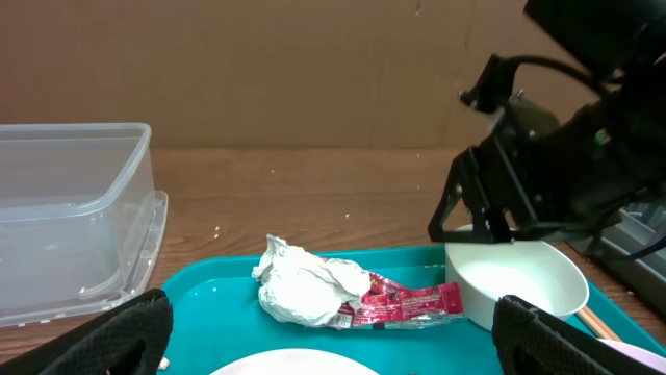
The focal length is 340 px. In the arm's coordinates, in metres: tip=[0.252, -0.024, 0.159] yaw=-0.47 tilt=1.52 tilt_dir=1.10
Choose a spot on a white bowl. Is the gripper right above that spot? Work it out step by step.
White bowl: at (521, 269)
Going straight down, the gripper lands: below the image
Gap right in the image ≈ 0.193 m
Gap up in the image ≈ 0.181 m
Image right, in the arm's axes = (cos(yaw), sin(yaw)) = (cos(-0.47), sin(-0.47)) = (0.892, -0.453)
Image up, in the arm's axes = (-sin(yaw), cos(yaw)) = (0.453, 0.892)
Move = gap right · image right + gap up · image up = 0.193 · (0.892, -0.453) + 0.181 · (0.453, 0.892) = (0.254, 0.074) m
Goal = tip + move = (0.252, -0.024) + (0.254, 0.074) = (0.506, 0.050) m
Length of the move = √(0.254² + 0.074²) = 0.265 m
Lined up (within 0.02 m)? 0.265 ≥ 0.02, so no
